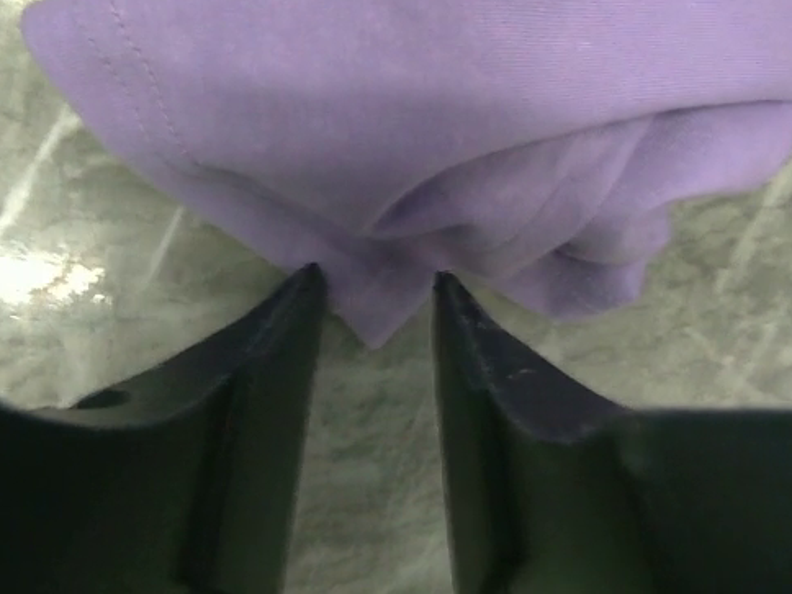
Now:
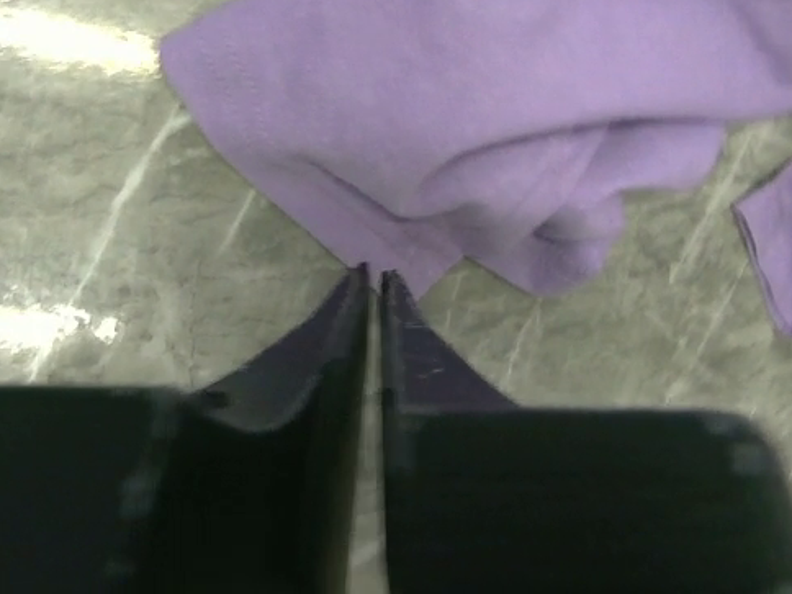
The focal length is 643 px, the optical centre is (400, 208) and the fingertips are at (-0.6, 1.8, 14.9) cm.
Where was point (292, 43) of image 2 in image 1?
[203, 9]
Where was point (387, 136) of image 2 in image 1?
[342, 144]
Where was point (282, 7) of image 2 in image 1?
out of view
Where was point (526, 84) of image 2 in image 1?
[539, 67]
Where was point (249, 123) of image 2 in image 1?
[151, 124]
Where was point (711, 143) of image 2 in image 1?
[785, 129]
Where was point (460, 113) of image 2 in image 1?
[445, 112]
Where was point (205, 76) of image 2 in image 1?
[86, 57]
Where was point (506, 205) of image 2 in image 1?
[511, 224]
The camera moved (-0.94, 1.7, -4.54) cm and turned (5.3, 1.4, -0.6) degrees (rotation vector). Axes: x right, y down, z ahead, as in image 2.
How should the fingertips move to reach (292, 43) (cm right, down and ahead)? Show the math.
In image 1: (203, 9)
Lens distortion: small
With the camera's turn undone = (203, 9) rotated by (-5.3, -1.4, 0.6) degrees = (192, 69)
Shift in x = 192 - 292 = -100 px
Pixels from centre = 192 - 400 = -208 px
Depth = (focal length · move right - pixels from centre · move ahead) / shift = (643 · (-0.94) - (-208) · (-4.54)) / (-100) = (-604.42 - 944.32) / (-100) = -1548.74 / (-100) = 15.5 cm
Right of the camera = (x - centre x) · depth / focal length = (292 - 400) · 15.5 / 643 = -2.6 cm
Down from the camera = (y - centre y) · depth / focal length = (43 - 208) · 15.5 / 643 = -4.0 cm
From the fingertips = (right, down, depth) - fingertips = (-2.6, -4.0, 15.5) - (-0.6, 1.8, 14.9) = (-2.0, -5.8, 0.6) cm
Between the fingers? no
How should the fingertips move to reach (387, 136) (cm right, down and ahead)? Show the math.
In image 1: (342, 144)
Lens distortion: small
With the camera's turn undone = (342, 144) rotated by (-5.3, -1.4, 0.6) degrees = (327, 203)
Shift in y = 203 - 136 = 67 px
Pixels from centre = 203 - 208 = -5 px
Depth = (focal length · move down - pixels from centre · move ahead) / shift = (643 · 1.7 - (-5) · (-4.54)) / 67 = (1093.1 - 22.7) / 67 = 1070.4 / 67 = 16.0 cm
Right of the camera = (x - centre x) · depth / focal length = (387 - 400) · 16.0 / 643 = -0.3 cm
Down from the camera = (y - centre y) · depth / focal length = (136 - 208) · 16.0 / 643 = -1.8 cm
From the fingertips = (right, down, depth) - fingertips = (-0.3, -1.8, 16.0) - (-0.6, 1.8, 14.9) = (0.3, -3.6, 1.1) cm
Between the fingers? no
